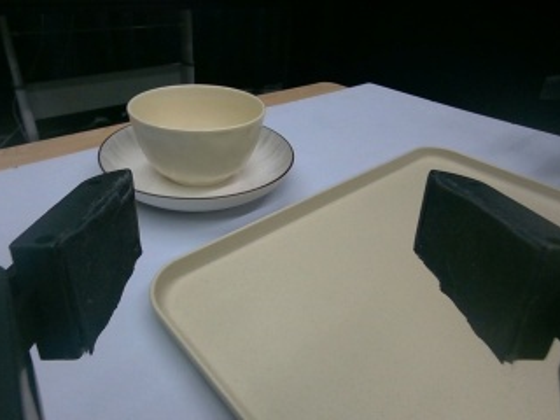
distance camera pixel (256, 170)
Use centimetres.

It's 37 centimeters away.

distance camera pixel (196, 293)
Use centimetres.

It's 24 centimeters away.

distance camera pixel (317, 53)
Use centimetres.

It's 133 centimeters away.

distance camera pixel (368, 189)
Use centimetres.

It's 37 centimeters away.

